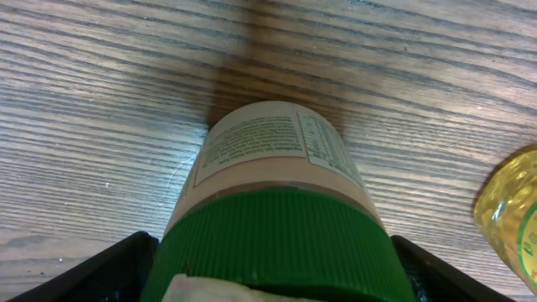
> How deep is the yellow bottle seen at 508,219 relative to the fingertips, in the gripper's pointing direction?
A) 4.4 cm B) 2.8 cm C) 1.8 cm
B) 2.8 cm
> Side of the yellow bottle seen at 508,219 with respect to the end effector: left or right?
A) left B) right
B) right
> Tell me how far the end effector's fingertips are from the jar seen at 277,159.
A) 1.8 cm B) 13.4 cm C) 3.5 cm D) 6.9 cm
C) 3.5 cm
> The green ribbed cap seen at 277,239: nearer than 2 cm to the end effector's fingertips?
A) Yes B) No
B) No
